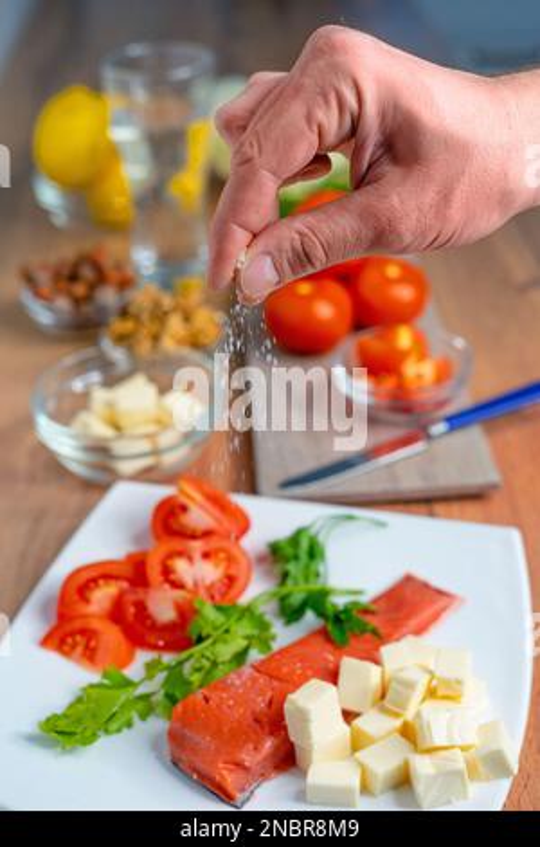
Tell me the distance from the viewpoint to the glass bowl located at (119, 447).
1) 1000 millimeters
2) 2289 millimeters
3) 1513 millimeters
1) 1000 millimeters
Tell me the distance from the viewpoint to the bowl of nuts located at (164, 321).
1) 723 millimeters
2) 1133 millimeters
2) 1133 millimeters
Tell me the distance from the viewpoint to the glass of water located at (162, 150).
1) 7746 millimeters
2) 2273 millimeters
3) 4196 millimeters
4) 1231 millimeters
4) 1231 millimeters
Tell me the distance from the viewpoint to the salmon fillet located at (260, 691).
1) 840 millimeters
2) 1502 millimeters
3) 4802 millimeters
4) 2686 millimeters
1) 840 millimeters
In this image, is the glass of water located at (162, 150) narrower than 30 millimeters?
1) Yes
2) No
2) No
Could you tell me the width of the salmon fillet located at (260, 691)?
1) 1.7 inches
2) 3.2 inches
1) 1.7 inches
